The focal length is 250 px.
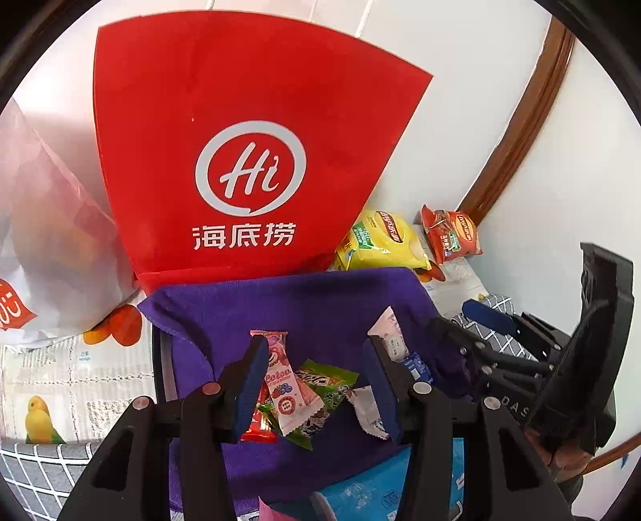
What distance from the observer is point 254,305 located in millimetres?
259

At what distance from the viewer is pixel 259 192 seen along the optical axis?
182mm

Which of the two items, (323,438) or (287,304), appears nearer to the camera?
(323,438)

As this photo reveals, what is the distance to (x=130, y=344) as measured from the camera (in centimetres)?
19.7

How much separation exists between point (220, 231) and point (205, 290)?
0.067 meters

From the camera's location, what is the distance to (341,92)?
0.425 ft

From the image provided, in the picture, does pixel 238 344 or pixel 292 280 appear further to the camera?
pixel 292 280

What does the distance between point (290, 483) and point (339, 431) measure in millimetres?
71

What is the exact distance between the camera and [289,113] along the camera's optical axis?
135 millimetres

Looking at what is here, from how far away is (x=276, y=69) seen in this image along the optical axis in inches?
4.14

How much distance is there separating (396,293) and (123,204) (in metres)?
0.330

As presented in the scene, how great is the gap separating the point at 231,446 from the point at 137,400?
150 mm

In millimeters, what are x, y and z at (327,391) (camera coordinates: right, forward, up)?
(9, 184, -91)

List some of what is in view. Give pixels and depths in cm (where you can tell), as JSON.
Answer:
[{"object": "white plastic bag", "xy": [44, 241]}, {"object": "red packet", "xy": [259, 433], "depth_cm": 16.9}, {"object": "yellow chip bag", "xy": [381, 241], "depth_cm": 34.7}, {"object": "green packet", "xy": [327, 381], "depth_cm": 19.0}, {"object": "red paper bag", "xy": [240, 152], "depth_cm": 14.9}, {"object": "pink berry packet", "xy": [291, 395], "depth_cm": 16.6}]

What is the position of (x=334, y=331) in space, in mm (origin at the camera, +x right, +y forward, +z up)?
(21, 277, -60)

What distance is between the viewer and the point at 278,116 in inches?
5.27

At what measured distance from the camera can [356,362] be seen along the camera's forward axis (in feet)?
0.853

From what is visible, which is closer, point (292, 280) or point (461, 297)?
point (292, 280)
